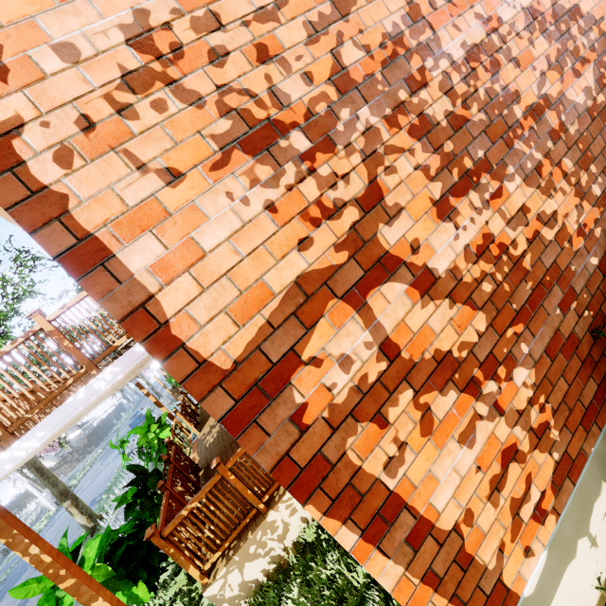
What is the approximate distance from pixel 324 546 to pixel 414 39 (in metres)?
5.39

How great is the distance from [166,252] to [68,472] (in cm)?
5986

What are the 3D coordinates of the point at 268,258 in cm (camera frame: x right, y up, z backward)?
(-18, 24, -159)

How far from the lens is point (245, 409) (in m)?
1.48

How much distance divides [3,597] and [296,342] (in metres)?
23.7

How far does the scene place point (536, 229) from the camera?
7.62 ft

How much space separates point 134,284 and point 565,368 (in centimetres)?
296

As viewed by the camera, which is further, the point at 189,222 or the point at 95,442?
the point at 95,442

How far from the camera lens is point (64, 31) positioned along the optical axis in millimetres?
1361

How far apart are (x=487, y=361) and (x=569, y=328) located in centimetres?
91

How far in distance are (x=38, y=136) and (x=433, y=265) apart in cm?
213

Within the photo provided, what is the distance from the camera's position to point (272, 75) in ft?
5.53

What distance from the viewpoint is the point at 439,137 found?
81.4 inches

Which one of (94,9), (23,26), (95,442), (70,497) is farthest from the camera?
(95,442)

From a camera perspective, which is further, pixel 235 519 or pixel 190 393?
pixel 235 519

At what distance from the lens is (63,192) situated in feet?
4.28

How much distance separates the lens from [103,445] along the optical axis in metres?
40.8

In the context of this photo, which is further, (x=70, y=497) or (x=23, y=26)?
(x=70, y=497)

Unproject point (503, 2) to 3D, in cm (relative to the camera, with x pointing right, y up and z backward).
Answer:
(161, 241, -243)

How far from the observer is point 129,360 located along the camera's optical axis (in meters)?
3.86

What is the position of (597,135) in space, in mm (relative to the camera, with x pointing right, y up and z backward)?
(2643, 1497, -2715)

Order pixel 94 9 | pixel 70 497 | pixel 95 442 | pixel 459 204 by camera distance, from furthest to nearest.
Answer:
1. pixel 95 442
2. pixel 70 497
3. pixel 459 204
4. pixel 94 9

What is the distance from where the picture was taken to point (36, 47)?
132 centimetres
